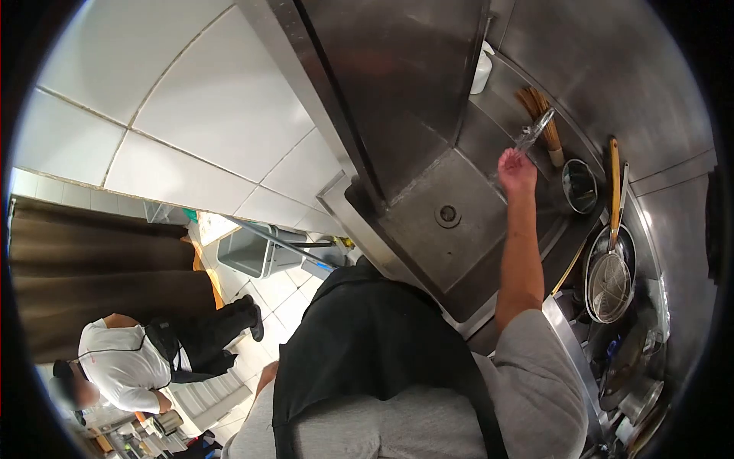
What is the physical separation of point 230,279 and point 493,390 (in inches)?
71.25

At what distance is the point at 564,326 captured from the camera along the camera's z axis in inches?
17.46

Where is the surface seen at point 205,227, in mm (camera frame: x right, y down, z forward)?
(-501, 11, 614)

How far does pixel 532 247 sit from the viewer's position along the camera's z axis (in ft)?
1.230

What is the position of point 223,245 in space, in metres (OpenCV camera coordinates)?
(-0.762, 0.113, 1.093)

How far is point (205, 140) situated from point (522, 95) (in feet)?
2.492

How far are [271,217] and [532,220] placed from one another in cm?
68.4

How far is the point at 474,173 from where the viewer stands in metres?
0.918

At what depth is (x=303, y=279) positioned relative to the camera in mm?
1470

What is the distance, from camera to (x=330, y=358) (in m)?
0.220

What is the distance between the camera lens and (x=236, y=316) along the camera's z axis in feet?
4.413

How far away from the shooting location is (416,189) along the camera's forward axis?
3.155 feet

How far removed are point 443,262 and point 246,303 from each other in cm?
134.7

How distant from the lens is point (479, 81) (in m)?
0.539

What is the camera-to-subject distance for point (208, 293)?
1.434 m

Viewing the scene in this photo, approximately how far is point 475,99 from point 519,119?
0.157 meters

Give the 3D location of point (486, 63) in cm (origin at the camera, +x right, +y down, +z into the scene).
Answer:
(34.3, -45.6, 48.3)

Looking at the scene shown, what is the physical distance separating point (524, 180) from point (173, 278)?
6.774 feet
